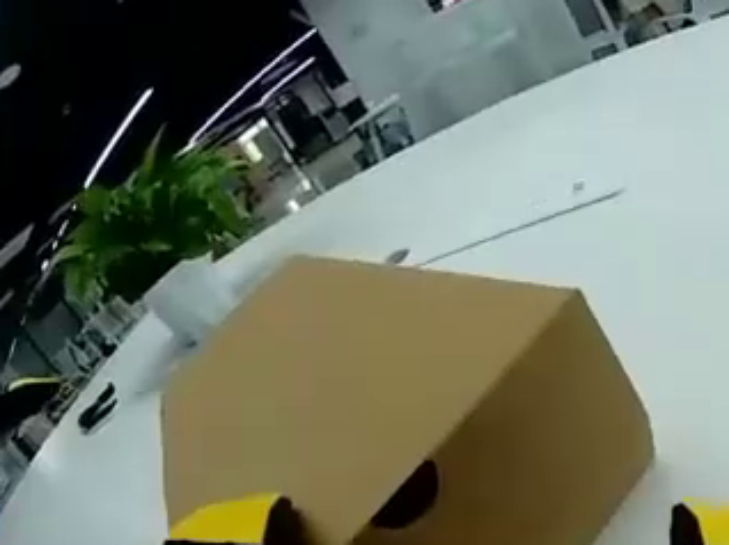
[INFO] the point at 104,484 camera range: 565mm
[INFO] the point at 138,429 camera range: 645mm
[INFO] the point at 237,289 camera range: 924mm
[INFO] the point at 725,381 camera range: 161mm
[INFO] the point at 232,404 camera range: 226mm
